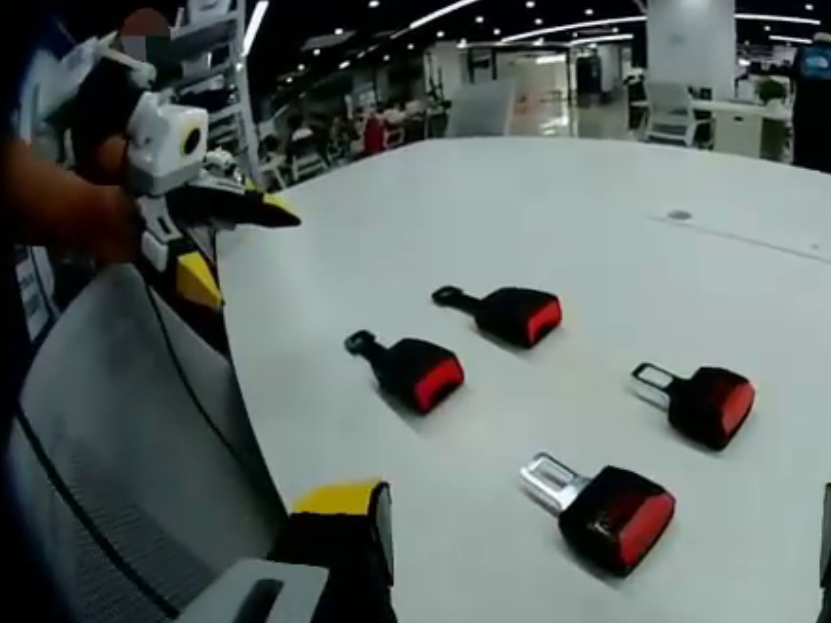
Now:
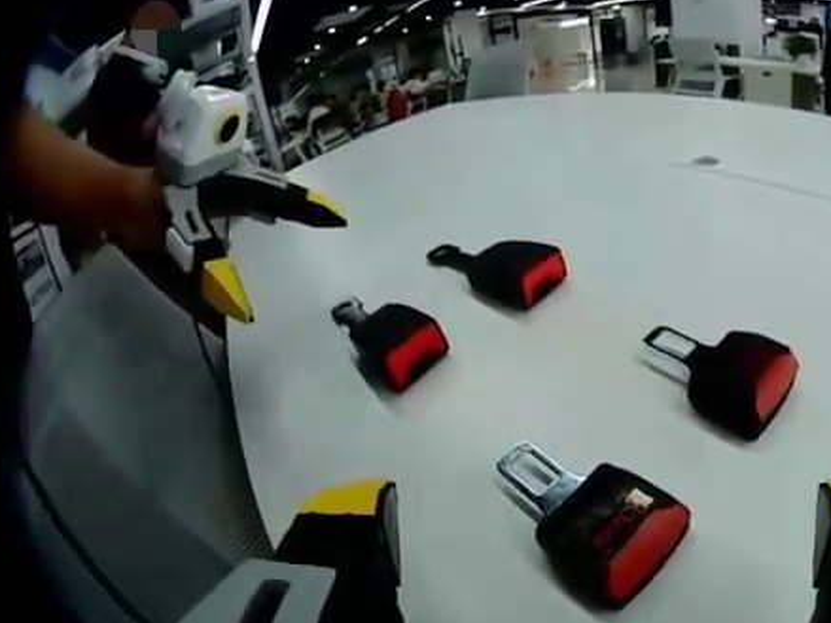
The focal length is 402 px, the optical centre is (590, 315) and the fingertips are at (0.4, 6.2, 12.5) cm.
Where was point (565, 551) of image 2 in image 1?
[580, 534]
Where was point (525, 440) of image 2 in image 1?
[542, 449]
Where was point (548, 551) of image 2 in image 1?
[565, 535]
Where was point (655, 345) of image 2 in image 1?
[641, 378]
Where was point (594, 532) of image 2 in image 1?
[606, 513]
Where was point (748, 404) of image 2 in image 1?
[716, 423]
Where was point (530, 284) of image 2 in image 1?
[534, 327]
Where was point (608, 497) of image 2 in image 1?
[613, 490]
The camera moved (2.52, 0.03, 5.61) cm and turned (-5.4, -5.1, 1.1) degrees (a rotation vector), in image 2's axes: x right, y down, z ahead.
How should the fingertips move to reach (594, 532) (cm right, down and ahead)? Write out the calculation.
In image 1: (606, 513)
Lens distortion: large, but it has little effect on this depth
Without the rotation = (606, 513) rotated by (5.4, 5.1, -1.1) degrees = (644, 469)
Parallax in y = 469 - 532 = -63 px
Pixels from centre = 469 - 315 = 154 px
Depth = (focal length * move down - pixels from centre * move ahead) / parallax = (402 * 0.03 - 154 * 5.61) / (-63) = (12.06 - 863.94) / (-63) = -851.88 / (-63) = 13.5 cm
Right of the camera: about 0.2 cm
Down from the camera: about 8.1 cm
From the fingertips = (right, down, depth) - fingertips = (0.2, 8.1, 13.5) - (0.4, 6.2, 12.5) = (-0.2, 1.9, 1.0) cm
If I closed now, would that point be between the fingertips? no
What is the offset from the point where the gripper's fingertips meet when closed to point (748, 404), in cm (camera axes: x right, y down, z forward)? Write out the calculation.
In image 1: (716, 423)
Lens distortion: too large to triangulate
Depth: about 18.2 cm
Right of the camera: about 7.7 cm
Down from the camera: about 4.3 cm
From the fingertips = (right, down, depth) - fingertips = (7.7, 4.3, 18.2) - (0.4, 6.2, 12.5) = (7.3, -1.9, 5.7) cm
If I closed now, would that point be between the fingertips? no
